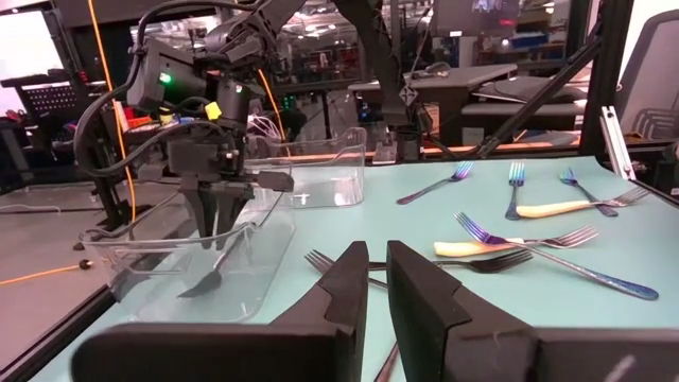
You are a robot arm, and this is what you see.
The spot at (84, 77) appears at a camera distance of 199 cm.
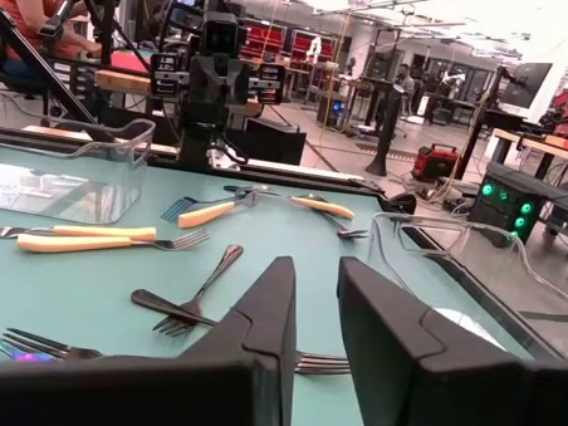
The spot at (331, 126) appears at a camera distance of 510 cm.
